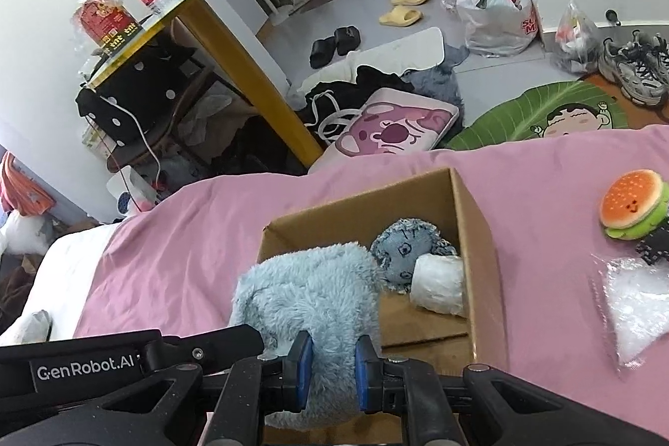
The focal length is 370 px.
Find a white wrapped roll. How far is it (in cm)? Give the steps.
Pixel: (438, 283)
Opposite edges: (437, 313), (441, 255)
Apparent span = √((441 - 437)² + (313 - 255)²) = 58 px
Real span ≈ 3.8 cm
Distance from the camera = focal length × real span / apparent span = 370 × 3.8 / 58 = 24.2 cm
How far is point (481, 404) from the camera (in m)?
0.074
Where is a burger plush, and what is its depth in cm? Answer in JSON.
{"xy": [632, 212], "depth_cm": 18.2}
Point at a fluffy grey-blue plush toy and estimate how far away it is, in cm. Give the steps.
Pixel: (314, 301)
Opposite edges: (297, 251), (325, 427)
Apparent span = √((325 - 297)² + (427 - 251)²) = 178 px
Real span ≈ 7.2 cm
Distance from the camera = focal length × real span / apparent span = 370 × 7.2 / 178 = 15.0 cm
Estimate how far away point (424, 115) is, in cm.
89.3
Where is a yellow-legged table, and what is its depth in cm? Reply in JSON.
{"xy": [243, 67], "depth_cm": 75.2}
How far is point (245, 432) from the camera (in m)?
0.061
